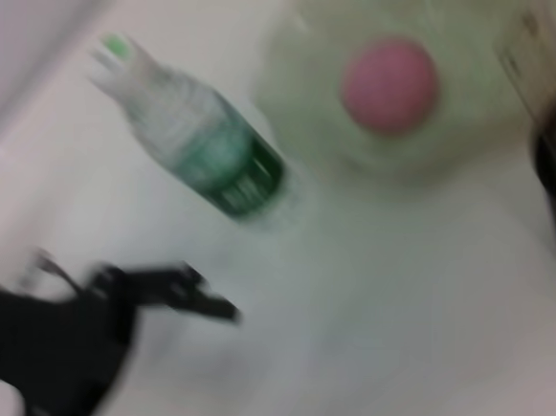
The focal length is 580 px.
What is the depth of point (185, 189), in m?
0.493
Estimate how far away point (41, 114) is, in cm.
65.9
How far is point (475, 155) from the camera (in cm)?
38.1
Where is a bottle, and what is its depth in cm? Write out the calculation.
Position in the image: (200, 134)
Edges: (154, 159), (214, 89)
Size in pixels = √((214 − 154)² + (159 − 89)²) = 92 px
Actual size ≈ 5.6 cm
Depth = focal length × actual size ÷ size in pixels = 580 × 5.6 ÷ 92 = 35.3 cm
